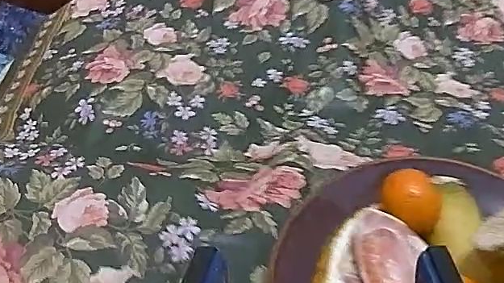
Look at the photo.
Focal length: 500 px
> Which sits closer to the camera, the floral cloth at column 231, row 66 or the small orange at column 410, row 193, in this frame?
The small orange is in front.
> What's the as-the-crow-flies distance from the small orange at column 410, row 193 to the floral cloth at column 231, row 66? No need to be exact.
Roughly 26 centimeters.
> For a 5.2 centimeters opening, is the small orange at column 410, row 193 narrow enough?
yes
